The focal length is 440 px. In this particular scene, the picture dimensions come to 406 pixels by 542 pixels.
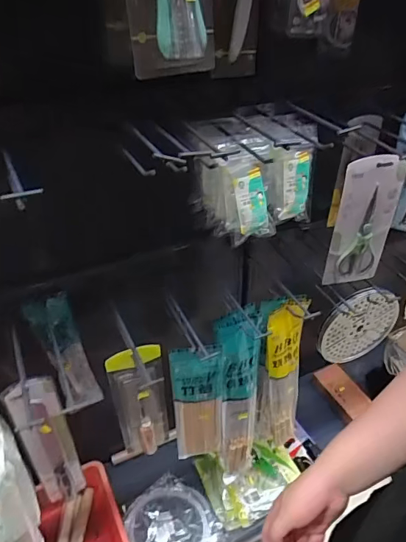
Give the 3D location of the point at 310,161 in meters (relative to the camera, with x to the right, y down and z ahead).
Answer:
(0.187, -0.187, 0.747)

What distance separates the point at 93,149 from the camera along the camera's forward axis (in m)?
0.82

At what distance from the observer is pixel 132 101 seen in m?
0.79

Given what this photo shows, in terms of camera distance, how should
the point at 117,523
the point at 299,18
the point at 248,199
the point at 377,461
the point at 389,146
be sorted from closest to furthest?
the point at 377,461, the point at 299,18, the point at 248,199, the point at 389,146, the point at 117,523

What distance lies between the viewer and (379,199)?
2.586 feet

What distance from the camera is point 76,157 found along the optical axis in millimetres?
832

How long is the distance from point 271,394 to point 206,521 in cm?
47.1

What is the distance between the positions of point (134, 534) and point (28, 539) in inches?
19.44

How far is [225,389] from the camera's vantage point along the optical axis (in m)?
0.91

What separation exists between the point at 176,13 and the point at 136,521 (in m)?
1.25

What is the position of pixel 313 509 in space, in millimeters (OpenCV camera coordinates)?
(135, 288, 513)

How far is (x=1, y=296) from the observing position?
36.47 inches

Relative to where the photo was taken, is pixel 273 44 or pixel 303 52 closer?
pixel 273 44

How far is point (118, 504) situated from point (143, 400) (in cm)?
58.8

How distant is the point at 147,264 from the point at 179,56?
0.71 m

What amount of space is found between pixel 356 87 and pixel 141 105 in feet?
1.64

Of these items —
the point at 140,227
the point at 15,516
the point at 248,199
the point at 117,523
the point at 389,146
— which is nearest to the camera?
the point at 248,199

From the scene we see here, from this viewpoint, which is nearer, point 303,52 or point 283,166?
point 283,166

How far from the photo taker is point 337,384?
1.54 metres

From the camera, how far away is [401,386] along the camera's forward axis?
50.7 cm

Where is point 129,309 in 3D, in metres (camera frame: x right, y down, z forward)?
(-0.207, 0.113, 1.308)

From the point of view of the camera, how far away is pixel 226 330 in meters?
0.85
